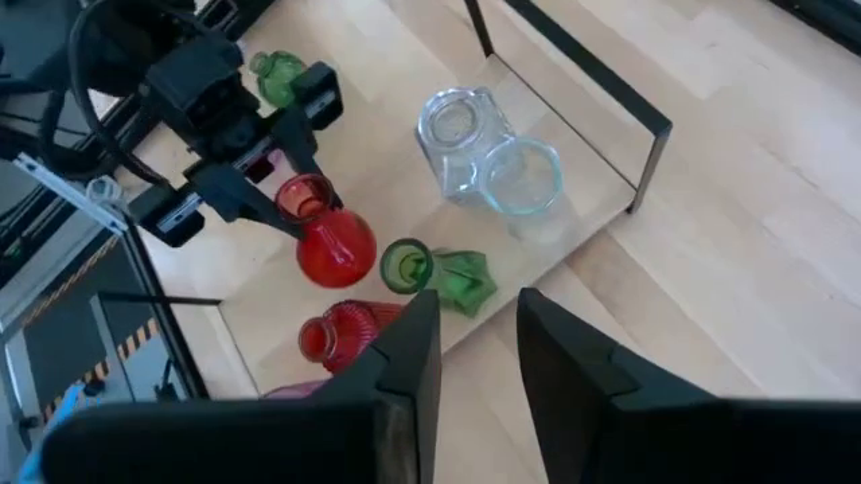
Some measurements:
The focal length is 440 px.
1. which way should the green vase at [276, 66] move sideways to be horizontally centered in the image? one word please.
Right.
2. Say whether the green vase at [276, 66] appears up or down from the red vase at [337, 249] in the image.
Up.
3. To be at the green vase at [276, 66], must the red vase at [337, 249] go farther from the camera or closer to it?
Farther.
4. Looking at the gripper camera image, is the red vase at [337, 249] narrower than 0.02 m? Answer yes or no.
No.
